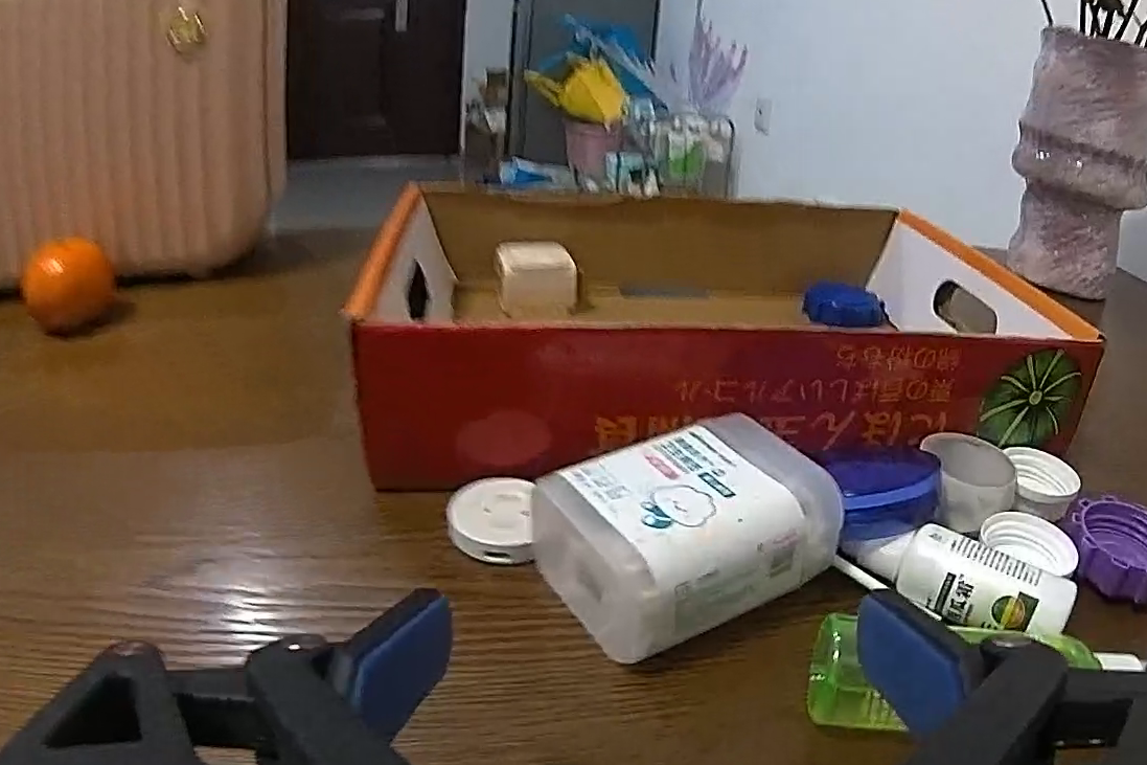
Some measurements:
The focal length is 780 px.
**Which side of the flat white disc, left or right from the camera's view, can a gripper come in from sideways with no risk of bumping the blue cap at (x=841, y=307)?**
left

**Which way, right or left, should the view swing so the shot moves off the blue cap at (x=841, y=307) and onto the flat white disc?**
left

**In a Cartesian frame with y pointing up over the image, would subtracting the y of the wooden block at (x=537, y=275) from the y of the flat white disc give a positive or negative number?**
negative

